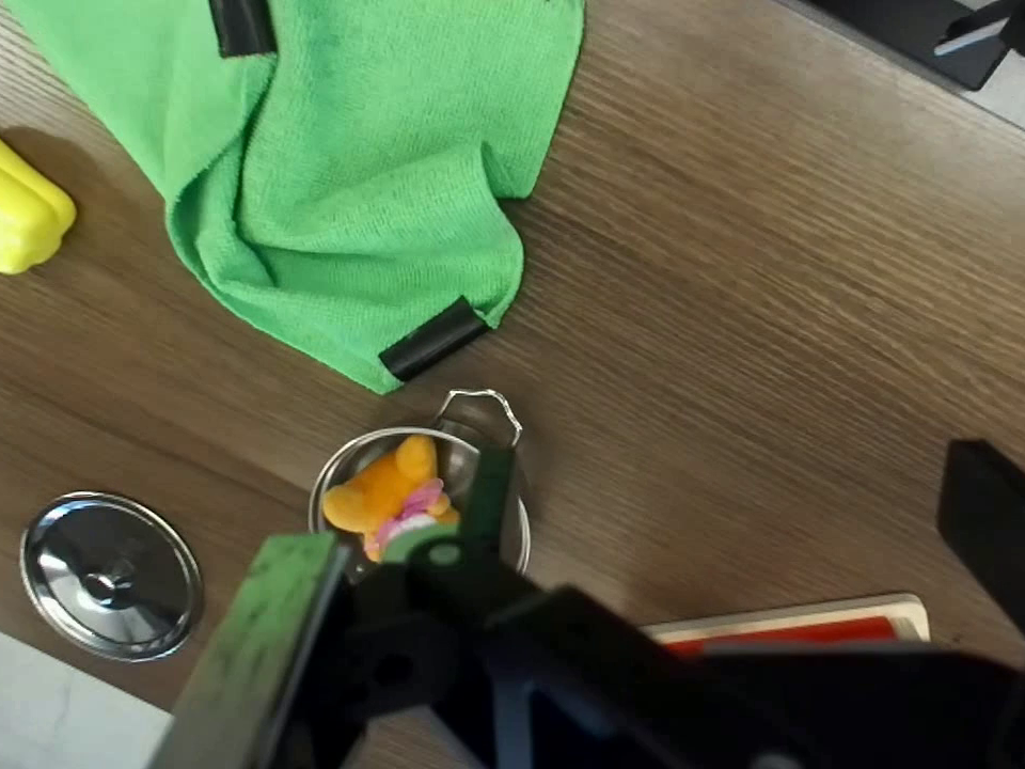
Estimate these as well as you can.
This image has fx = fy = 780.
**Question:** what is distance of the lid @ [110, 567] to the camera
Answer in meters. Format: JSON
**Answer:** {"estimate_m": 0.409}

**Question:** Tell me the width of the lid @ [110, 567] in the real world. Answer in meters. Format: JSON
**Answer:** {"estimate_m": 0.098}

